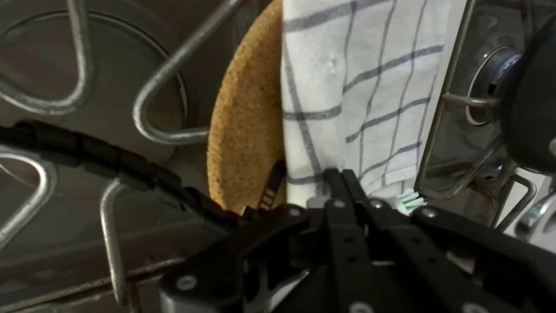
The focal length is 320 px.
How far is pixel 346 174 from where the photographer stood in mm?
161

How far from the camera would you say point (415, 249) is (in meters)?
0.093

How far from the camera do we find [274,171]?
0.165 meters

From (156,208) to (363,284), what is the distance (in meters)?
0.168

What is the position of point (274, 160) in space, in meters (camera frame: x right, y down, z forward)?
(-0.003, 0.001, 0.165)

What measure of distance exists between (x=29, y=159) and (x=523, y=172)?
0.477 metres

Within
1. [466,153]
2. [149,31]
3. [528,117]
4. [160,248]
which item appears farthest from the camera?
[466,153]

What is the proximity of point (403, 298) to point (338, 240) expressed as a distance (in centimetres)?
2.3

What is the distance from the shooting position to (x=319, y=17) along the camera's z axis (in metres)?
0.130

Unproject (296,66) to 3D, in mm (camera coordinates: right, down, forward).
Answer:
(7, -38, 134)

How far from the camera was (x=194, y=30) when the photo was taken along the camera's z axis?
0.180 metres

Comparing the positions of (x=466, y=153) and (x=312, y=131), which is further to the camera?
(x=466, y=153)

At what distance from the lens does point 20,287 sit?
191 mm

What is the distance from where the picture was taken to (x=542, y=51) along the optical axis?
0.272m

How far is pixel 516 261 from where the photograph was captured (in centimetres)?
9.6

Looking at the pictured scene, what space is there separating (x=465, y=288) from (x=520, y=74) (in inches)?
11.27

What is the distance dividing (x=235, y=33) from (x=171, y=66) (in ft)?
0.202

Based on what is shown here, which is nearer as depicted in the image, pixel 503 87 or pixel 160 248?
pixel 160 248

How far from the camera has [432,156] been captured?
33.5cm

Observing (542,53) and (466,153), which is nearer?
(542,53)

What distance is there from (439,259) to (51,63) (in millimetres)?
181

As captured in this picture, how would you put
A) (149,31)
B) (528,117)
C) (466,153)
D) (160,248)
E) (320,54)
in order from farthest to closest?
(466,153)
(528,117)
(160,248)
(149,31)
(320,54)

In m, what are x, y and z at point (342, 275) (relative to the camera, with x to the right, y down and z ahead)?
(0.016, 0.030, 0.080)
